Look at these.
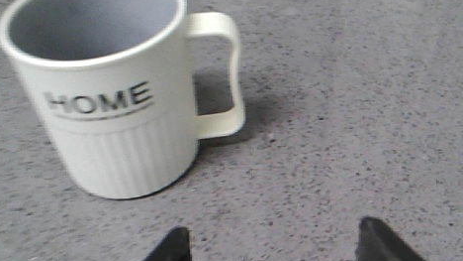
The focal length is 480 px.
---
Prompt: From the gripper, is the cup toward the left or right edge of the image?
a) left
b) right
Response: a

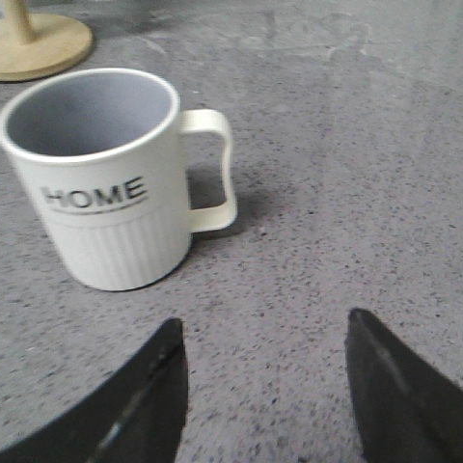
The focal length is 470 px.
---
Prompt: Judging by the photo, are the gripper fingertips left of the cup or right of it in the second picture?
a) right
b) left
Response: a

